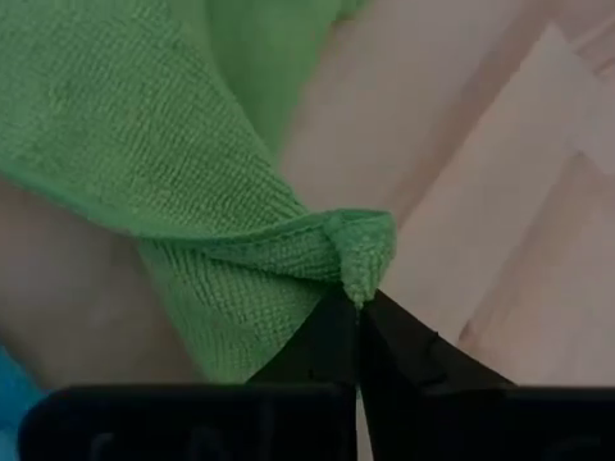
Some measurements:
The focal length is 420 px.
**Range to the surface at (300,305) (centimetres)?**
Roughly 10.4 cm.

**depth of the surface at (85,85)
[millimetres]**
100 mm from the camera.

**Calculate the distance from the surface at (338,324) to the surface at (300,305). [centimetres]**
Around 2.7 cm.

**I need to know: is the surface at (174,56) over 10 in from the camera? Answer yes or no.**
No

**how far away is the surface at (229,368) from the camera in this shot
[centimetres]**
Approximately 11.0 cm.

